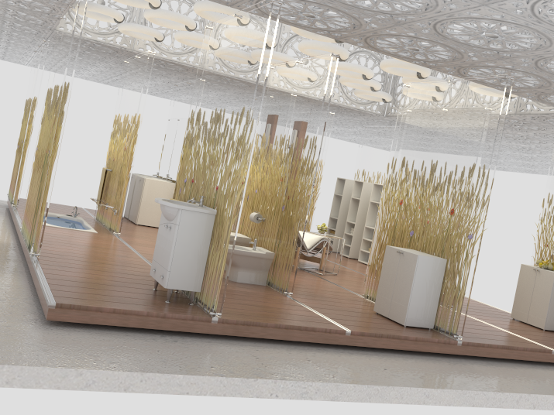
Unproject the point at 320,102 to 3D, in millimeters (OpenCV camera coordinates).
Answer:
(458, -1108, 7221)

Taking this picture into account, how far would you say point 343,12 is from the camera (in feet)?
20.3

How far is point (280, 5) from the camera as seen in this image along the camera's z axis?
5.46 metres

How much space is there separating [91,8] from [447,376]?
274 inches

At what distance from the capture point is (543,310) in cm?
835

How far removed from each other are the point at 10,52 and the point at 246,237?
9389 mm

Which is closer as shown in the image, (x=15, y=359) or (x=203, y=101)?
(x=15, y=359)

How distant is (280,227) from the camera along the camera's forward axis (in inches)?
300

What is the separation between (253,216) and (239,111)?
2.51 metres

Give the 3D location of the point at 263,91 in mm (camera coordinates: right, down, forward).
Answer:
(-105, -927, 5491)

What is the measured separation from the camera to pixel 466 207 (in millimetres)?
6722

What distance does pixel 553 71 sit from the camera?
6781 millimetres

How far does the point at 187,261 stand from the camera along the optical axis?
579 cm

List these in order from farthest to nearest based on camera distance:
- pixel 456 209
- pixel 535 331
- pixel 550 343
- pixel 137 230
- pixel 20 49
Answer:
1. pixel 20 49
2. pixel 137 230
3. pixel 535 331
4. pixel 550 343
5. pixel 456 209

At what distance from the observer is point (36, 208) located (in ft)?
22.6

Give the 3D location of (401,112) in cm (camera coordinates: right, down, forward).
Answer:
(148, -112, 806)

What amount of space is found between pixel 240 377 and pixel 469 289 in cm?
289

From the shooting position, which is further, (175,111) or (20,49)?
(20,49)

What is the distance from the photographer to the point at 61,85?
6.71m

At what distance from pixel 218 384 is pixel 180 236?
155cm

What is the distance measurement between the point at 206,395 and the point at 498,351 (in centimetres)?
341

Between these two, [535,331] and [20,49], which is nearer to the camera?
[535,331]

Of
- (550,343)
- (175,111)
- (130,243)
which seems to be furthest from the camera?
(175,111)
